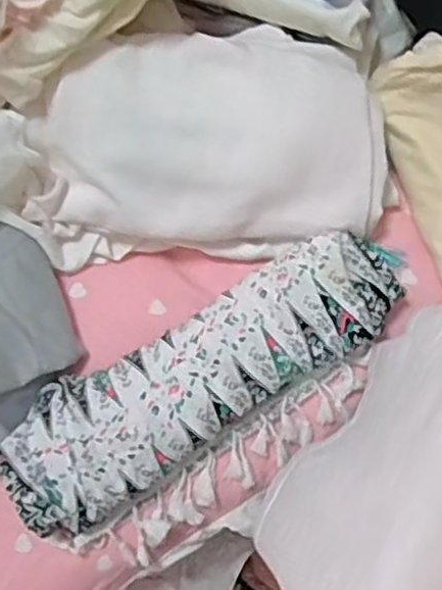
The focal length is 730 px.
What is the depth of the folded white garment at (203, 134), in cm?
59.3
